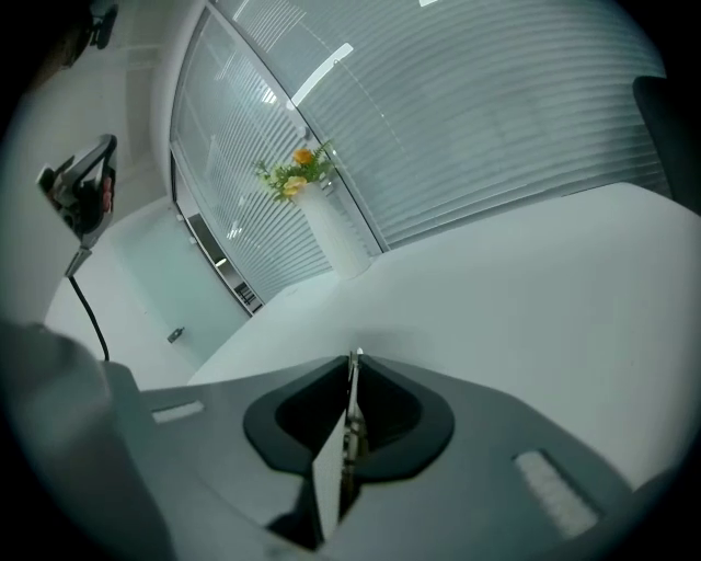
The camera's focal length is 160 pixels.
real distance the surface at (x=246, y=203) to the surface at (x=416, y=350): 83.5 centimetres.
farthest of the surface at (x=246, y=203) and the surface at (x=323, y=130): The surface at (x=246, y=203).
dist the surface at (x=253, y=364) to the surface at (x=362, y=124): 59.2 centimetres.
